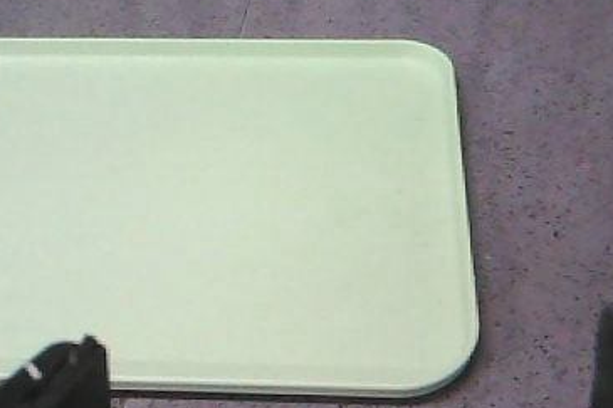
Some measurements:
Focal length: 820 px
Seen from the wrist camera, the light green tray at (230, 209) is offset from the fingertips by 55 mm left.
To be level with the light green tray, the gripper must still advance 285 mm.
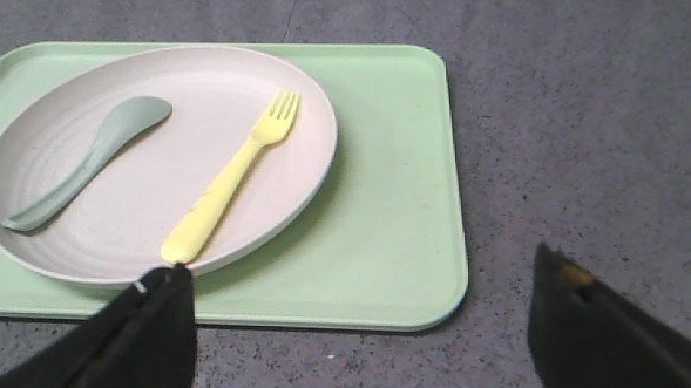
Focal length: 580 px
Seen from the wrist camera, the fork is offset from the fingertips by 99 mm left.
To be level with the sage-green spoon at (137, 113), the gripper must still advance 302 mm.
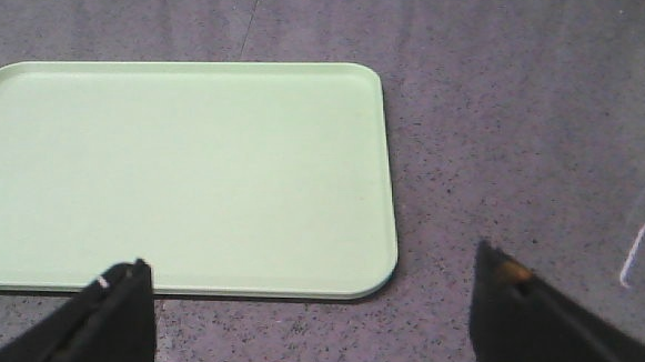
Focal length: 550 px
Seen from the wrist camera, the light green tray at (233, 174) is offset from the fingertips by 55 mm left.
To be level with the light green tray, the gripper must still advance 285 mm.
